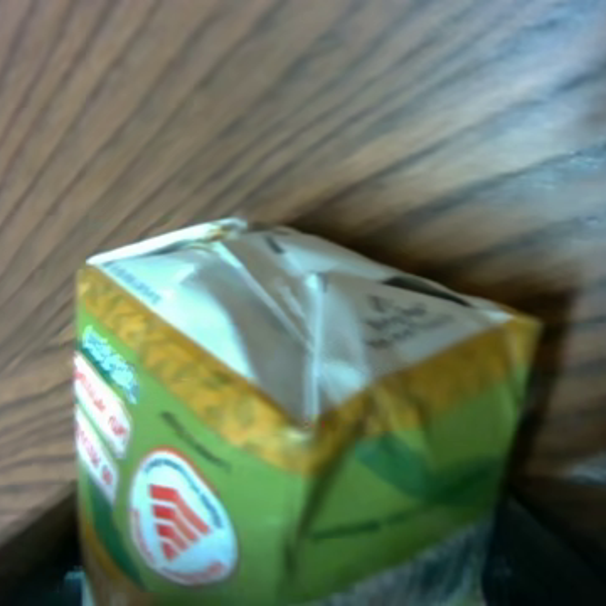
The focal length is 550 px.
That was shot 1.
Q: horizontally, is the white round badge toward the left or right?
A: left
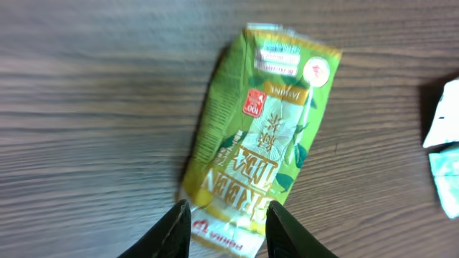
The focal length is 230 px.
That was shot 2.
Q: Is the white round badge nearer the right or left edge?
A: right
